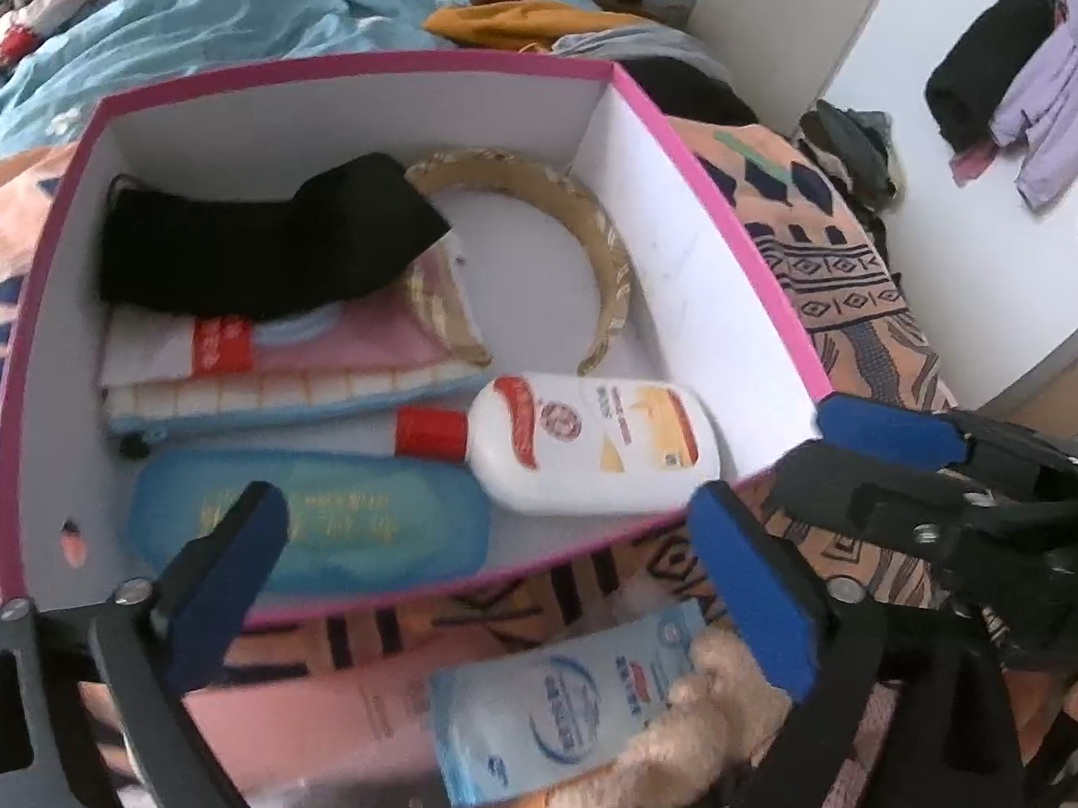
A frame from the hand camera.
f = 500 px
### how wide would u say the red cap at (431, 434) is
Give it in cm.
~2.1 centimetres

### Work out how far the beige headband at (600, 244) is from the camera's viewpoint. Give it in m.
~0.299 metres

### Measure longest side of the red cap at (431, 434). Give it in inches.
~1.2 inches

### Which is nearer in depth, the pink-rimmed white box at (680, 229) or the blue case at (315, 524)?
the blue case

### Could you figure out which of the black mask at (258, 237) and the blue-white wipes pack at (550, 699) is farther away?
the black mask

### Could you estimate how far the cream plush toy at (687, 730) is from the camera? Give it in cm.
~12.9 centimetres

